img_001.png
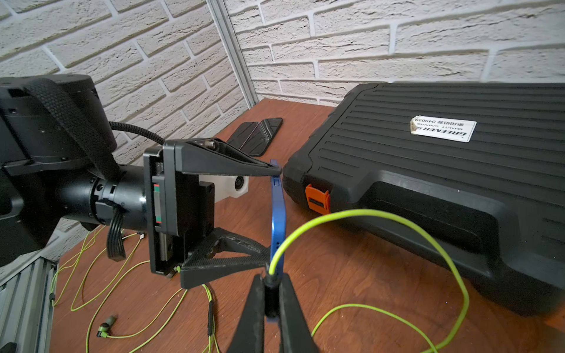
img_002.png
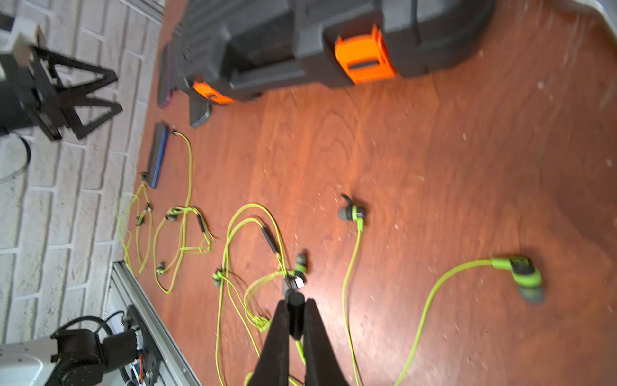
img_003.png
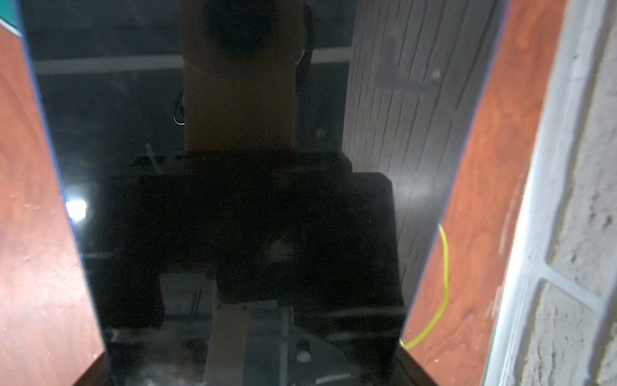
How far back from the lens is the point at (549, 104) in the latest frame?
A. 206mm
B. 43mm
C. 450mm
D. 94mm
A. 206mm
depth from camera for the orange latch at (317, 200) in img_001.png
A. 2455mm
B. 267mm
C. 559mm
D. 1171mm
B. 267mm
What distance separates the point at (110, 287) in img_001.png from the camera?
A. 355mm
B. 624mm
A. 355mm
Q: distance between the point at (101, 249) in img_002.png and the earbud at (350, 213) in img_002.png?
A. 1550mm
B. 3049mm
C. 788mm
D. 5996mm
C. 788mm
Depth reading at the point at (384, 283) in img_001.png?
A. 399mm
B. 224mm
B. 224mm
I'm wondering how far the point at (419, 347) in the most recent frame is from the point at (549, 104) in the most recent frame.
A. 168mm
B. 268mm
A. 168mm
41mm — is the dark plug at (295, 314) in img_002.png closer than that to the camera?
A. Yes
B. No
B. No
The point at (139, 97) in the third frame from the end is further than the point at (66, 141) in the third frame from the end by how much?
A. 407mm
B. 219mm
A. 407mm
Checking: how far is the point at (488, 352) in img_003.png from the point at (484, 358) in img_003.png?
6mm
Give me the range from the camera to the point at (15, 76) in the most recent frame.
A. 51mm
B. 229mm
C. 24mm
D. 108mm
D. 108mm
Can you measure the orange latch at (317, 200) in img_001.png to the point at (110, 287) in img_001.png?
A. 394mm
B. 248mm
A. 394mm
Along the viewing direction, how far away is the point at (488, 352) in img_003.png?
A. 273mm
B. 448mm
A. 273mm
